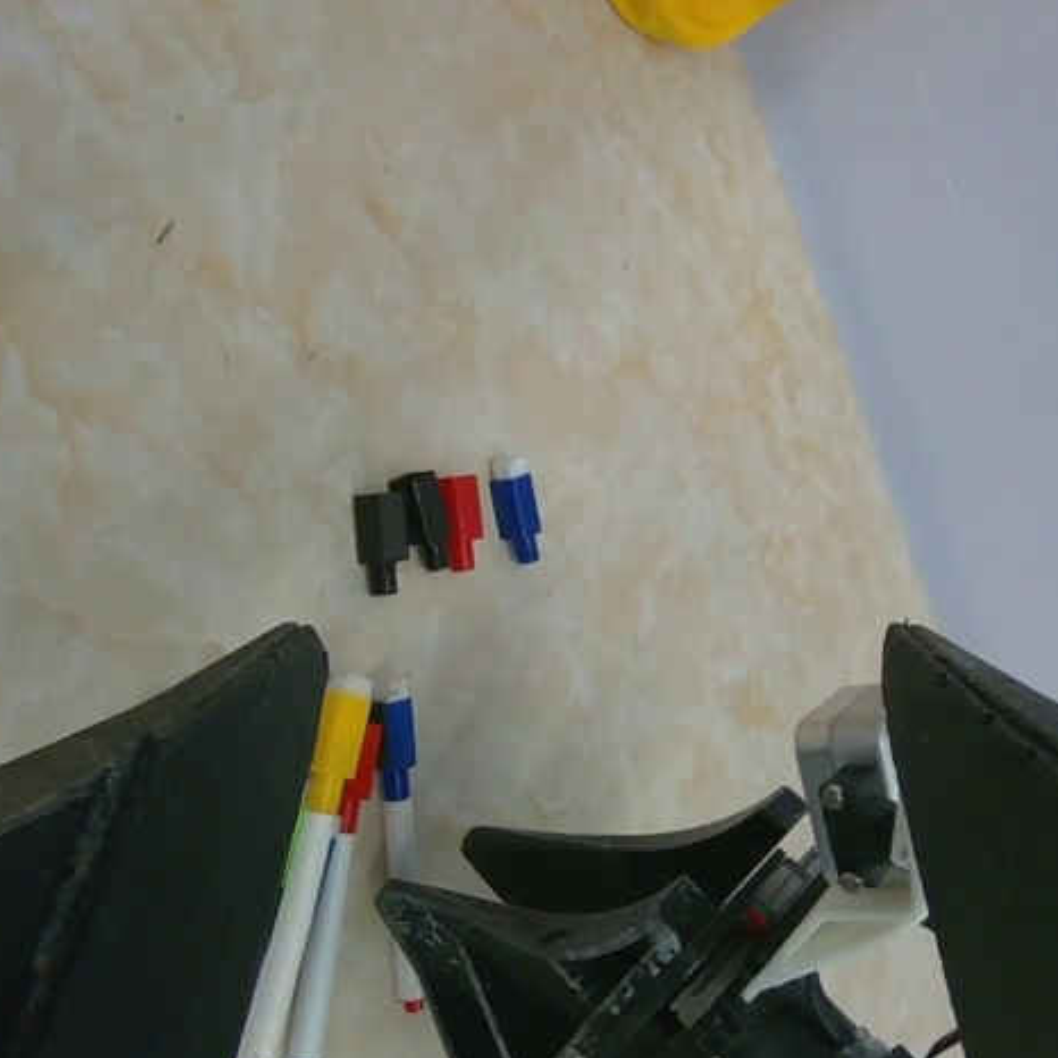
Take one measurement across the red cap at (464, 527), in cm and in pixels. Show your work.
Real size ≈ 3.3 cm
Edge pixels: (458, 474), (470, 569)
Size in the image = sqrt((470 - 458)^2 + (569 - 474)^2) = 96 px
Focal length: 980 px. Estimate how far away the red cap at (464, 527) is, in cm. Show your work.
Depth = focal length * real size / size in the image = 980 * 3.3 / 96 = 33.7 cm
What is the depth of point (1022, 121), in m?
0.527
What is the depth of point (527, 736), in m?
0.381
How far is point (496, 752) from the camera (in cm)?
36.6
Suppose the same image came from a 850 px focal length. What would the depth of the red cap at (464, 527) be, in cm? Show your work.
Depth = focal length * real size / size in the image = 850 * 3.3 / 96 = 29.2 cm
